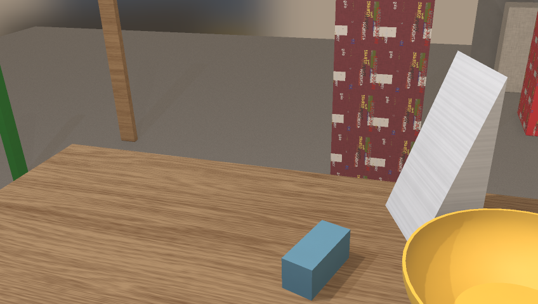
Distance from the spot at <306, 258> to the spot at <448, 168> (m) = 0.132
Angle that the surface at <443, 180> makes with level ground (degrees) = 71
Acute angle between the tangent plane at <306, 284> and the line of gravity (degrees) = 0
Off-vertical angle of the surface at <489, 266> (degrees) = 57
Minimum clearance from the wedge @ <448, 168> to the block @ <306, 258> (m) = 0.053
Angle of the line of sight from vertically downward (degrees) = 65
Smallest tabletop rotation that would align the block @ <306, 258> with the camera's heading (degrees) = 35
